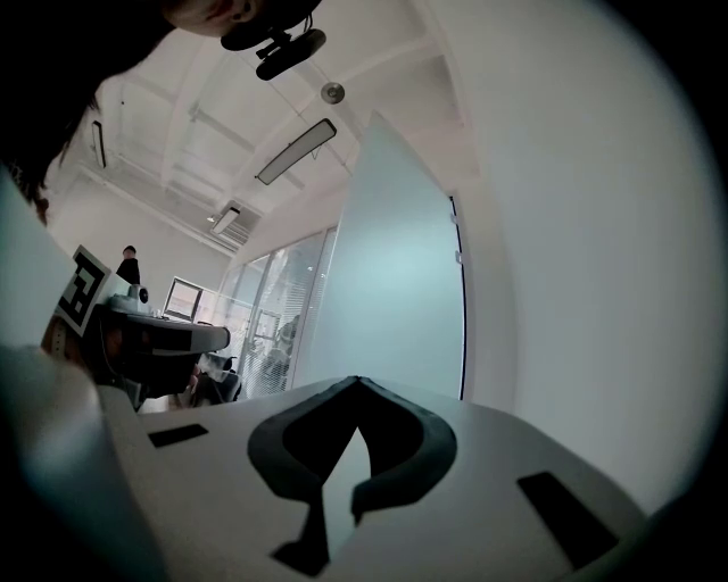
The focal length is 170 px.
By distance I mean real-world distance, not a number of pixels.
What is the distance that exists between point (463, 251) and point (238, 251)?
471.3 centimetres

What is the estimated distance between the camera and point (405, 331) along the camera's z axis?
501mm

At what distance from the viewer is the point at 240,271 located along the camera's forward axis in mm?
3121

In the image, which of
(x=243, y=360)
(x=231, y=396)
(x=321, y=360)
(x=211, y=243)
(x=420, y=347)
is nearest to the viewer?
(x=321, y=360)

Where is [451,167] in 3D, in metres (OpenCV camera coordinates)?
(0.822, -1.142, 1.284)

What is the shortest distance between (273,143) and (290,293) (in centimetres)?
229.8

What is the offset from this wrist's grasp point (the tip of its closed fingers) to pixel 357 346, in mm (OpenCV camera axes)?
(-3, 69, 263)

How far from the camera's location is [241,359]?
2030 millimetres

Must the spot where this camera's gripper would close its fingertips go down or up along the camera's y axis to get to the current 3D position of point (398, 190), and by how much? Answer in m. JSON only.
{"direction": "up", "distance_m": 0.458}

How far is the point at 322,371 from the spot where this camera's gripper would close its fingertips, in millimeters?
231

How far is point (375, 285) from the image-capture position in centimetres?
44.0

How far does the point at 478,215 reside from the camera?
40.22 inches

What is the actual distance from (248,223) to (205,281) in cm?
182.7

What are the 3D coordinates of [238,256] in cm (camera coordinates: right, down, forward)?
(-298.7, -83.9, 359.3)

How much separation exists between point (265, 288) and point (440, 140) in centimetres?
290.9

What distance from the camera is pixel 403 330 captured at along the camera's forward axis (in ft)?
1.614

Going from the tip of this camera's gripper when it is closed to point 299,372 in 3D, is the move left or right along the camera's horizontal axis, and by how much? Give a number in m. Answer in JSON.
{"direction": "left", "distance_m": 0.546}

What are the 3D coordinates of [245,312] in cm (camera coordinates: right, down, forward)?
(-183.1, 33.0, 238.5)

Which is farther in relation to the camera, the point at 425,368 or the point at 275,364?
the point at 275,364

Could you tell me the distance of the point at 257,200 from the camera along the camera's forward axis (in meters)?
3.147

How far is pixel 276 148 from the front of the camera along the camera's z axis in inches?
79.73

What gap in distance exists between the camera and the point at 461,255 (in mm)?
1018

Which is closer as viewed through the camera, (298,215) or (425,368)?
(425,368)

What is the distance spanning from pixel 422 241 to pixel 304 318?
1301 millimetres

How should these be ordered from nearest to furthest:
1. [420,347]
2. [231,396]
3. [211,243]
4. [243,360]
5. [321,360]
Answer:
[321,360], [420,347], [231,396], [243,360], [211,243]

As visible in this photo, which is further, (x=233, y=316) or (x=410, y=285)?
(x=233, y=316)

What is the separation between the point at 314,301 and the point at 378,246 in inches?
49.13
